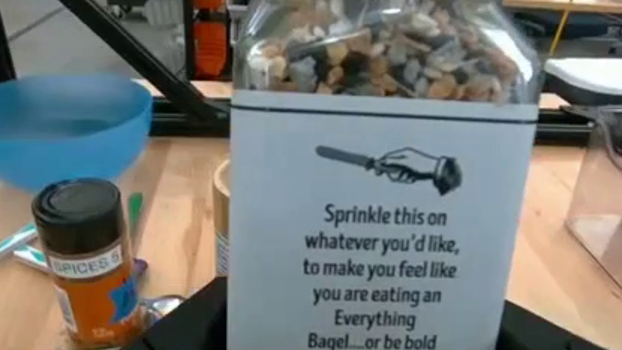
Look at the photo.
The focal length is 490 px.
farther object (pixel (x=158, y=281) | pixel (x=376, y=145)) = pixel (x=158, y=281)
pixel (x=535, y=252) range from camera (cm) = 41.1
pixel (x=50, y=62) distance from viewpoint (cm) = 284.6
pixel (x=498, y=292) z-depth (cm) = 7.2
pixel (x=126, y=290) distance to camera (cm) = 26.7
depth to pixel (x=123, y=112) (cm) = 49.6
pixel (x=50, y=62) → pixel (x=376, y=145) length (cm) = 325.7
